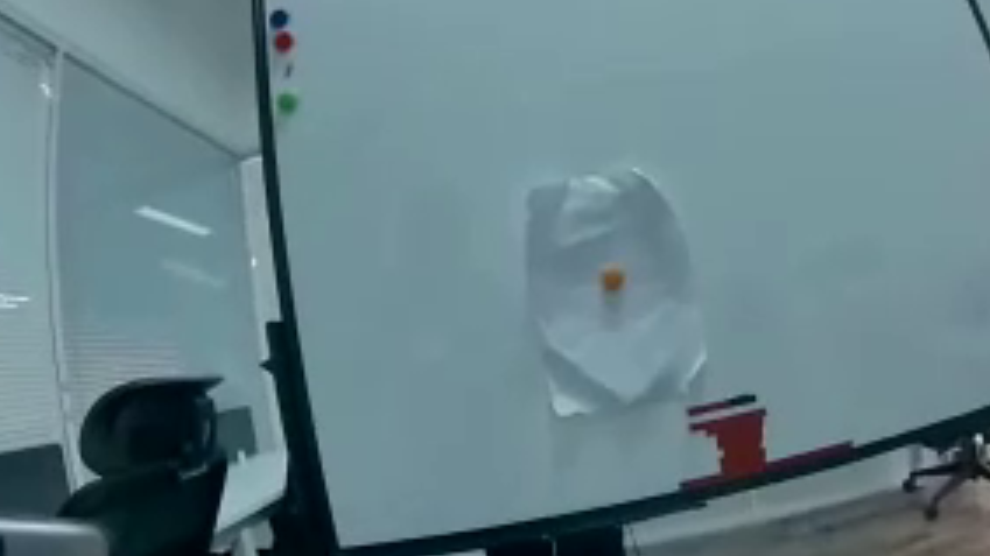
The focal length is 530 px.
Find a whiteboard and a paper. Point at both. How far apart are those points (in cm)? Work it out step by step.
Whiteboard: pixel (792, 61), depth ~ 65.6 cm
Paper: pixel (606, 250), depth ~ 65.3 cm
Offset in the image plane ~ 40.3 cm
Depth offset = 65.6 - 65.3 = 0.3 cm
Straight-line distance = sqrt(offset in the image plane**2 + depth offset**2) = sqrt(40.3**2 + 0.3**2) = 40.3 cm
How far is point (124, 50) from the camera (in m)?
1.90
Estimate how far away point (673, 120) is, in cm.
66.0
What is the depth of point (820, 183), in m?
0.65
